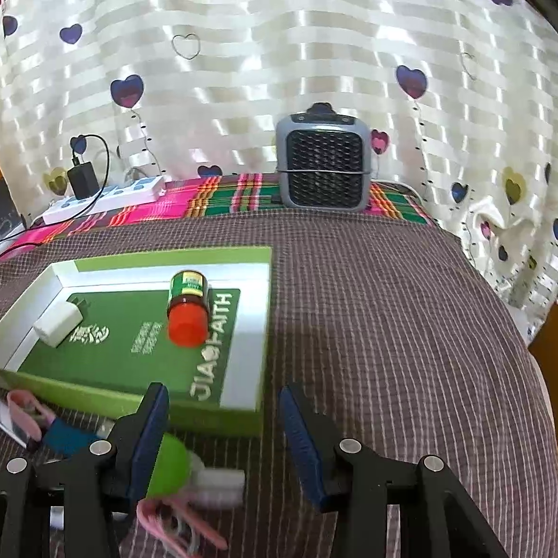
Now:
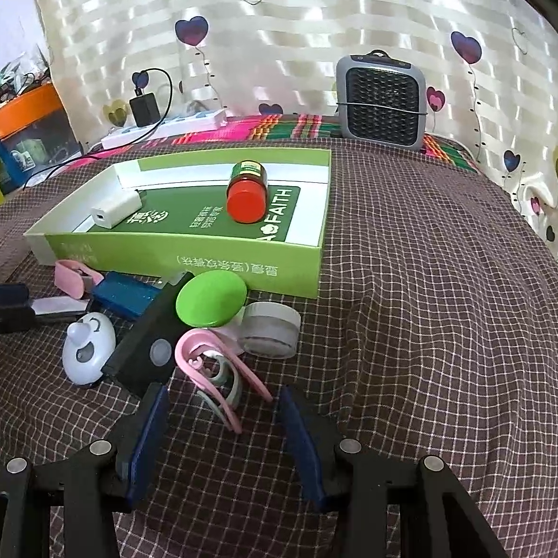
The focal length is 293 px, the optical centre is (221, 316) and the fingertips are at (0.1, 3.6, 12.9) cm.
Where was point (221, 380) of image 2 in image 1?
[180, 532]
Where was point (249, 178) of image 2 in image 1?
[190, 300]
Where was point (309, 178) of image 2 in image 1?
[249, 276]
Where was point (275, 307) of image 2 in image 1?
[219, 475]
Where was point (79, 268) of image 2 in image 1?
[30, 402]
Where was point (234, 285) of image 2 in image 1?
[180, 457]
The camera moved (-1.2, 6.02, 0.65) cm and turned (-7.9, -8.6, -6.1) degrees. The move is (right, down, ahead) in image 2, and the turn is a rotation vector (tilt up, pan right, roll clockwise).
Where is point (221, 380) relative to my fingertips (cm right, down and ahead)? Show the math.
Same point in image 1: (180, 532)
Lens distortion: too large to triangulate
Depth ≈ 11.9 cm
Right of the camera = (x − centre x) × depth / focal length = (221 − 221) × 11.9 / 293 = 0.0 cm
Down from the camera = (y − centre y) × depth / focal length = (380 − 316) × 11.9 / 293 = 2.6 cm
From the fingertips = (right, down, depth) − fingertips = (0.0, 2.6, 11.9) − (0.1, 3.6, 12.9) = (-0.1, -1.0, -1.0) cm
If I closed now, would that point be between the fingertips? maybe
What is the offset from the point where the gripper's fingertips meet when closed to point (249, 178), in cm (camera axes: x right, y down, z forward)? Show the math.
Same point in image 1: (190, 300)
Lens distortion: too large to triangulate
Depth ≈ 19.6 cm
Right of the camera ≈ 2.0 cm
Down from the camera ≈ -10.1 cm
From the fingertips = (right, down, depth) − fingertips = (2.0, -10.1, 19.6) − (0.1, 3.6, 12.9) = (1.9, -13.7, 6.7) cm
If I closed now, would that point be between the fingertips? no
